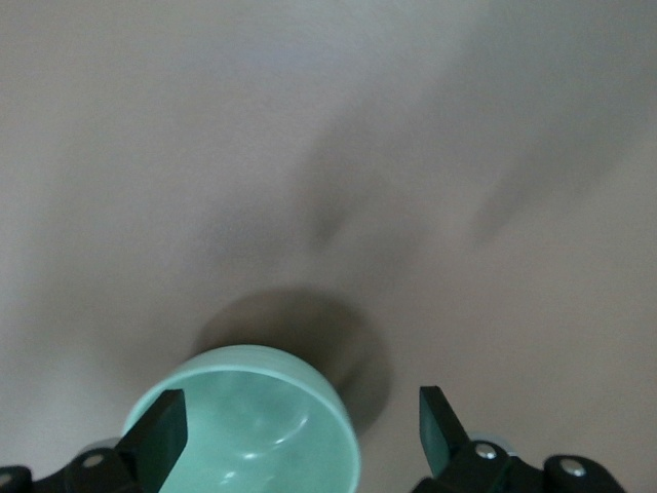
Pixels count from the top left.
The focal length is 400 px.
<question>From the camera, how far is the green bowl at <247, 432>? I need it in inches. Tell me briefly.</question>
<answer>Roughly 9.7 inches.</answer>
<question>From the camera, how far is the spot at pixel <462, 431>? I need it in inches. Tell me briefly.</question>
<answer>Roughly 4.6 inches.</answer>
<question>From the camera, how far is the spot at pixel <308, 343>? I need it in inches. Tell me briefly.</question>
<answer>Roughly 10.1 inches.</answer>
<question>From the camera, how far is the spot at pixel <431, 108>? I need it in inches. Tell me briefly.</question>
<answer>Roughly 8.3 inches.</answer>
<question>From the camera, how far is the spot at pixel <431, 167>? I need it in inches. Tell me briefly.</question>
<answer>Roughly 8.7 inches.</answer>
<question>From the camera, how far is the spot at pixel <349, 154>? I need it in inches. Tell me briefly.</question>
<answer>Roughly 8.6 inches.</answer>
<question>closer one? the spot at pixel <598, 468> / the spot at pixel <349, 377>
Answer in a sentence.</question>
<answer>Pretty sure it's the spot at pixel <598, 468>.</answer>
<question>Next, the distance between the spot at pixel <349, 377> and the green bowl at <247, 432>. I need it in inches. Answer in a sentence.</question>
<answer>My estimate is 2.9 inches.</answer>
